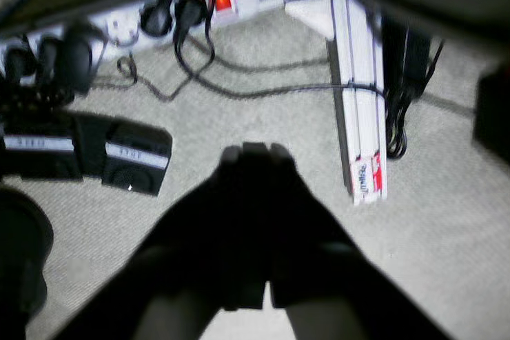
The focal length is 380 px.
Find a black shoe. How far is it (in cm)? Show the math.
Pixel: (12, 229)
Endpoints: (3, 314), (20, 192)
Size in the image = √((20 - 3)² + (314 - 192)²) = 123 px
True size ≈ 18.5 cm
Depth = focal length × true size / size in the image = 380 × 18.5 / 123 = 57.2 cm
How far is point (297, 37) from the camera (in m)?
0.48
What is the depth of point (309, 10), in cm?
42.3
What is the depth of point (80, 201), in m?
0.59
